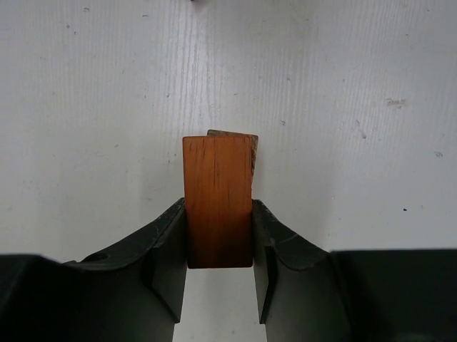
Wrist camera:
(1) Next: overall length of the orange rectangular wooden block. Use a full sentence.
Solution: At full length, the orange rectangular wooden block measures close to 5.9cm.
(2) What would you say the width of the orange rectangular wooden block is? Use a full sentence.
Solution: In reality, the orange rectangular wooden block is 3.0cm wide.
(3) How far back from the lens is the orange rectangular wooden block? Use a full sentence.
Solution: The picture puts the orange rectangular wooden block at a depth of 12.3cm.
